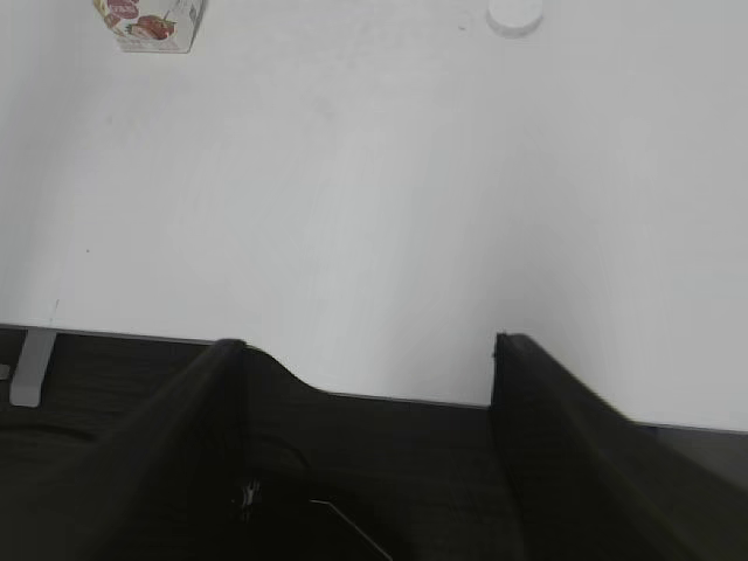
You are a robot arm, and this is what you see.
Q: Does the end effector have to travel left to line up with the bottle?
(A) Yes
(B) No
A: A
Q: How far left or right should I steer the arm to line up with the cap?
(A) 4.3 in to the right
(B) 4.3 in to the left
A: A
